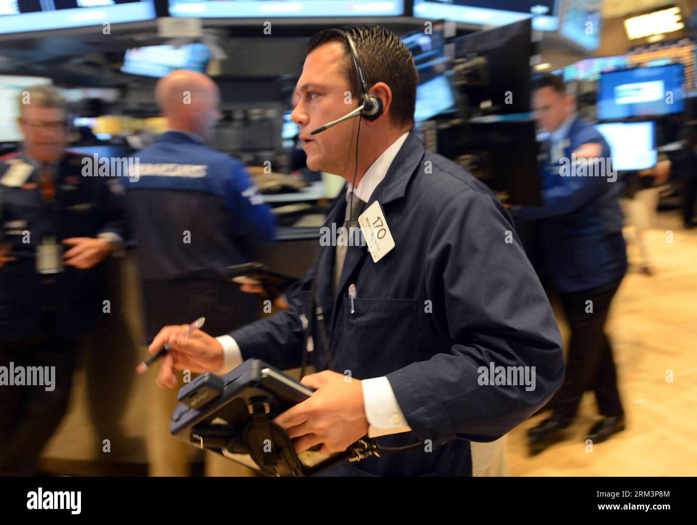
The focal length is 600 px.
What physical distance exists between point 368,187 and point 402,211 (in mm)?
152

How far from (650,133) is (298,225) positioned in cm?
393

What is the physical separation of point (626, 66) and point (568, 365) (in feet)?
24.2

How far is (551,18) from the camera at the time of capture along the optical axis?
3.87 metres

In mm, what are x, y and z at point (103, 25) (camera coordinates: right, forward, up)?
(-1269, 3105, 1230)

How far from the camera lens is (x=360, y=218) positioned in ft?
3.99

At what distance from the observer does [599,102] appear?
7.12 meters

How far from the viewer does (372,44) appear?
4.08 ft

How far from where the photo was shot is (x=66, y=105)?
2623 millimetres

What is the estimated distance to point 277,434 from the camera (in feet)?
3.30

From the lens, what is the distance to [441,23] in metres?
2.69

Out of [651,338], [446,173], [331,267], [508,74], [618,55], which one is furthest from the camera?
[618,55]

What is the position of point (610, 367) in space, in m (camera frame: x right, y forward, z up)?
(1.43, 3.27, -0.57)

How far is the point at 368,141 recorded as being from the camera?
1.27 meters

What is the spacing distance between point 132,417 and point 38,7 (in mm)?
2176

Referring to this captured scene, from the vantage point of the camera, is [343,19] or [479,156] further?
[343,19]

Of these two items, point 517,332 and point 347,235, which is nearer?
point 517,332

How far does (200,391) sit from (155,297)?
5.37 ft

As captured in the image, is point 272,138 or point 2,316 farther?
point 272,138

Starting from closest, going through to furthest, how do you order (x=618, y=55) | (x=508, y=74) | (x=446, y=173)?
1. (x=446, y=173)
2. (x=508, y=74)
3. (x=618, y=55)

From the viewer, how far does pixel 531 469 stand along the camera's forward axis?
9.87 ft

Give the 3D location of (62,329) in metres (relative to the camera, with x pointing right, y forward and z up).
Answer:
(-1.27, 2.66, -0.30)
